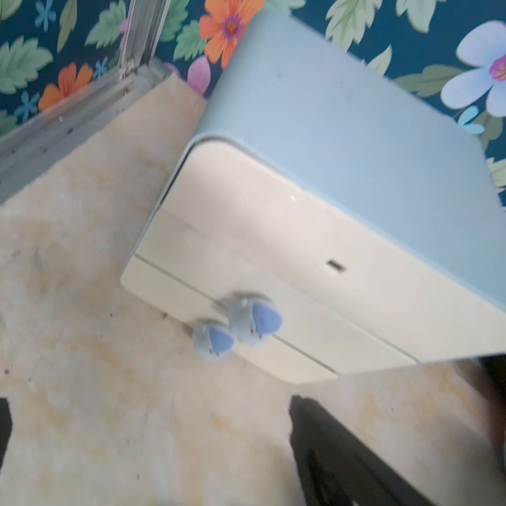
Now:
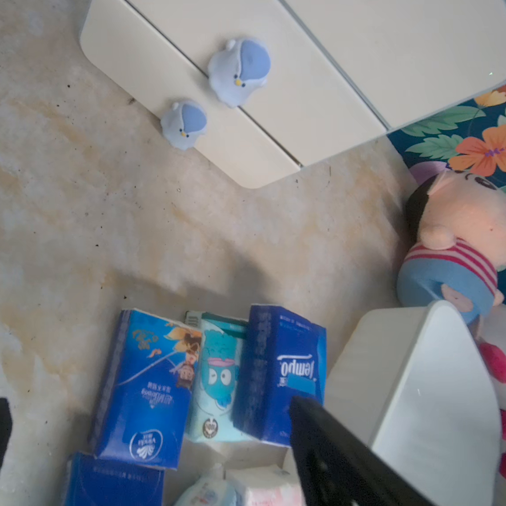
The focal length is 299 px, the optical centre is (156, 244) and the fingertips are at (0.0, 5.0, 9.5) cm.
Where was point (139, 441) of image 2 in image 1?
out of view
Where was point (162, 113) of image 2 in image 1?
[193, 326]
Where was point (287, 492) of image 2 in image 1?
out of view
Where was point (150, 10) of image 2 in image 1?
[176, 272]
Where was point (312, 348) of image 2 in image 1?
out of view
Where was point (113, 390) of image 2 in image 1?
out of view
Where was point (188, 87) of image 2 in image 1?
[214, 314]
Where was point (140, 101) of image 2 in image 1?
[172, 315]
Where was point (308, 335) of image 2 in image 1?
out of view
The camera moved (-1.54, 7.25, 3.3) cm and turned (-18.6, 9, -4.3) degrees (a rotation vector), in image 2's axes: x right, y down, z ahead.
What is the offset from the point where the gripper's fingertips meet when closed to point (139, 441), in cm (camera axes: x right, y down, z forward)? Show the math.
In image 1: out of view, so can't triangulate
Depth by eye ≈ 16.1 cm
Right of the camera ≈ -0.9 cm
Down from the camera ≈ 9.9 cm
Offset = (right, down, depth) - fingertips = (-0.9, 9.9, 16.1) - (0.0, 5.0, 9.5) = (-0.9, 4.9, 6.6) cm
Would closing now pinch that exact spot? no
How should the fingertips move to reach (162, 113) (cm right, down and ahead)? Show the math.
In image 1: (193, 326)
Lens distortion: small, but non-square pixels can throw off triangulation
Depth by eye ≈ 22.3 cm
Right of the camera ≈ 0.4 cm
Down from the camera ≈ -9.2 cm
Offset = (right, down, depth) - fingertips = (0.4, -9.2, 22.3) - (0.0, 5.0, 9.5) = (0.4, -14.2, 12.8) cm
Would closing now pinch that exact spot? no
